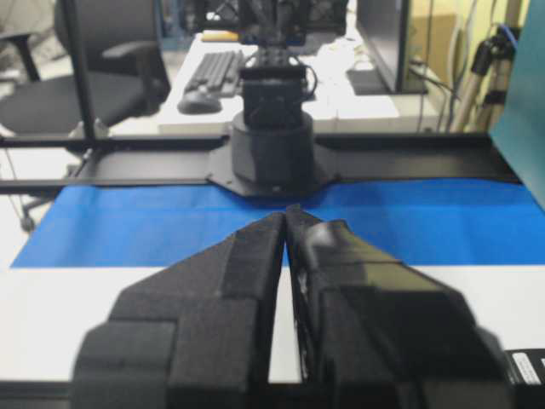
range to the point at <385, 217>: 73.3 cm.
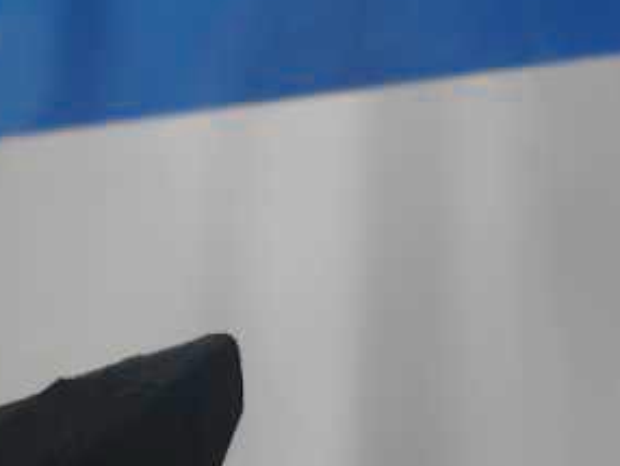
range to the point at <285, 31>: 73.0 cm.
